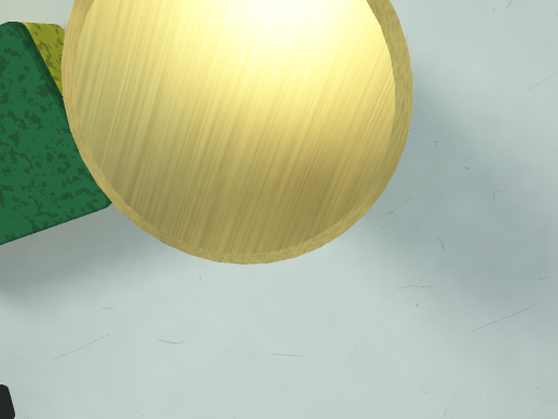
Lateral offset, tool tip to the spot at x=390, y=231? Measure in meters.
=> 0.042 meters right.
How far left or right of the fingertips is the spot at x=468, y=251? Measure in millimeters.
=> 79 millimeters right.
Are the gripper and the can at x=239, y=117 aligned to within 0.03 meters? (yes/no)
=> No.
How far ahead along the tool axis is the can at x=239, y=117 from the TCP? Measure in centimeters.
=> Around 2.4 centimeters.
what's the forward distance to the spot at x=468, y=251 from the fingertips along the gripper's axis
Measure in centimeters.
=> Around 14.4 centimeters.
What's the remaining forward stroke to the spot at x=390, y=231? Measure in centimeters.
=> Around 14.5 centimeters.
